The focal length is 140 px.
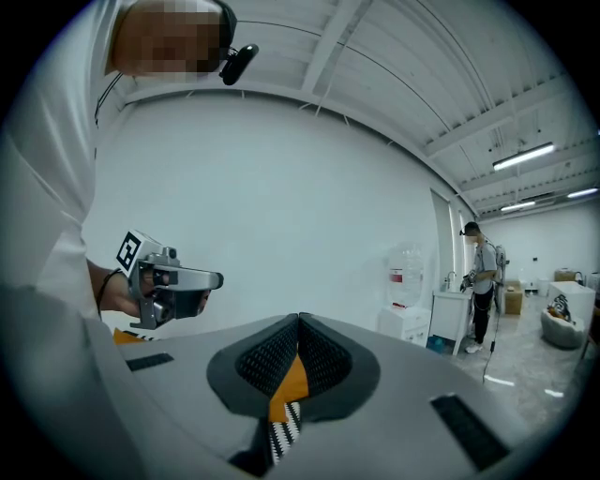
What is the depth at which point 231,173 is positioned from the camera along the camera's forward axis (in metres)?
0.89

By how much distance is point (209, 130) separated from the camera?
864mm

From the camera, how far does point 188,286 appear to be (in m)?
0.17

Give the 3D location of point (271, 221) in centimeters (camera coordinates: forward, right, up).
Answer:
(93.1, -20.3, 11.2)

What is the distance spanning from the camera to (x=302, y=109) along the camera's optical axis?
1177 millimetres

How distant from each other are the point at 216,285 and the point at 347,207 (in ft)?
3.72

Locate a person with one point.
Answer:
[482, 271]

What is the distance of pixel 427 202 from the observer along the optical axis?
66.41 inches

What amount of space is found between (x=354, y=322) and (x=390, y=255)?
0.63m

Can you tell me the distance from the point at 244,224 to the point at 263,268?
312mm

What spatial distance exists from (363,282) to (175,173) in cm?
167.8

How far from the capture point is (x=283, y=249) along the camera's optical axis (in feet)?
3.05

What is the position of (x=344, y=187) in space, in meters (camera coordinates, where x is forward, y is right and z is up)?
(1.166, 0.376, 0.441)

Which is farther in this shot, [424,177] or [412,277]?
[424,177]

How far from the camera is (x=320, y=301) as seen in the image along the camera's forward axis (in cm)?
96.0

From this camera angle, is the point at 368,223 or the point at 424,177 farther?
the point at 424,177

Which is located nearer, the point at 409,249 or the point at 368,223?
the point at 409,249

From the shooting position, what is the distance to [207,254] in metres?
0.78
